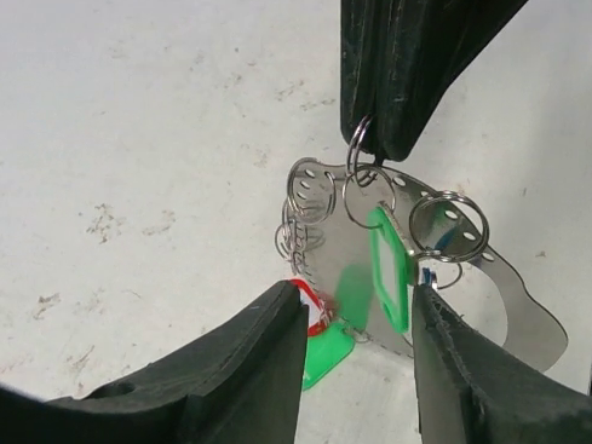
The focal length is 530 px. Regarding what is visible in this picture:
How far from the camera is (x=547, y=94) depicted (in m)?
0.384

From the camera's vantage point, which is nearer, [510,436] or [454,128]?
[510,436]

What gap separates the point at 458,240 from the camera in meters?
0.147

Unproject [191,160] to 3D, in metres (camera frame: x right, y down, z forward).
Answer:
(-0.080, -0.049, 0.433)

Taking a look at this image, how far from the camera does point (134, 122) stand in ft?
1.567

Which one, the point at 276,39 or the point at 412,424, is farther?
the point at 276,39

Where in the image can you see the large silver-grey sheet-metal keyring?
[510, 304]

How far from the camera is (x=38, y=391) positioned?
34.7 centimetres

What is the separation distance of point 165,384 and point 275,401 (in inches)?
1.38

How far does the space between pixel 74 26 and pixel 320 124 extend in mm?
331

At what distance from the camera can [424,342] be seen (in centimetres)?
10.4

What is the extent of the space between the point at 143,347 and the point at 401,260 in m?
0.243

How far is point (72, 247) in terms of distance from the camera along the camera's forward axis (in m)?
0.411

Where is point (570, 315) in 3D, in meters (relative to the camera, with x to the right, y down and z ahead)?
(0.160, 0.054, 0.285)

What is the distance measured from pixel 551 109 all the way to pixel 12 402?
409 millimetres

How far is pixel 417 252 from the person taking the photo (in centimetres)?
14.8

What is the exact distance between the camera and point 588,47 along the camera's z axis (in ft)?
1.317

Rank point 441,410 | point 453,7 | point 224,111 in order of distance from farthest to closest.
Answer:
point 224,111, point 453,7, point 441,410
